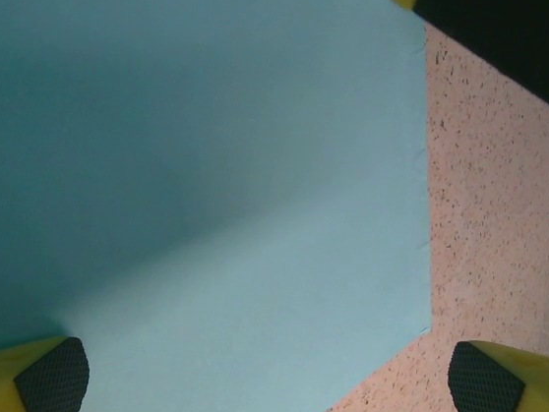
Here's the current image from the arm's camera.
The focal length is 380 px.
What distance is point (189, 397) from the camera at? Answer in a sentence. Looking through the camera, point (189, 397) is about 115 millimetres away.
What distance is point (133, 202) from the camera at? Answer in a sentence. Looking through the camera, point (133, 202) is about 99 millimetres away.
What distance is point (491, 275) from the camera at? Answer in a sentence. Looking through the camera, point (491, 275) is about 264 millimetres away.
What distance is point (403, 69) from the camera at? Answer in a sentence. Looking through the camera, point (403, 69) is about 174 millimetres away.
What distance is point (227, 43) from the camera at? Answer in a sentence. Looking through the camera, point (227, 43) is about 114 millimetres away.
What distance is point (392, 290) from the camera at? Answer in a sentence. Looking through the camera, point (392, 290) is about 184 millimetres away.
